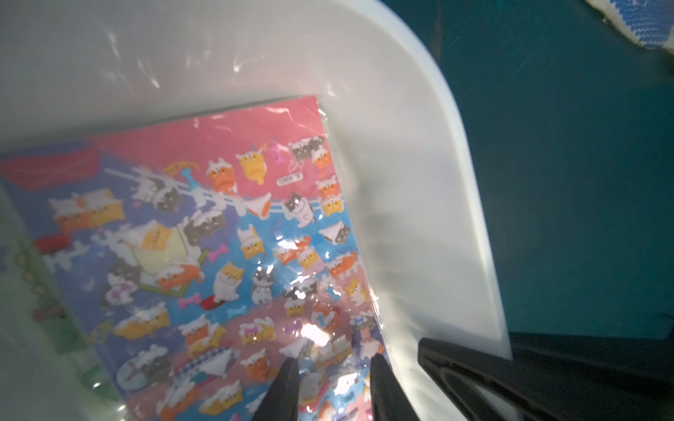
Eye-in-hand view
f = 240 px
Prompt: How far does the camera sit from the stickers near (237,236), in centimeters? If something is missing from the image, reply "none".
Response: 8.7 cm

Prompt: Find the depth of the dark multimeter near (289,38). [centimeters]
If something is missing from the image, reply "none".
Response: none

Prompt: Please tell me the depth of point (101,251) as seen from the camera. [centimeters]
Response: 7.2 cm

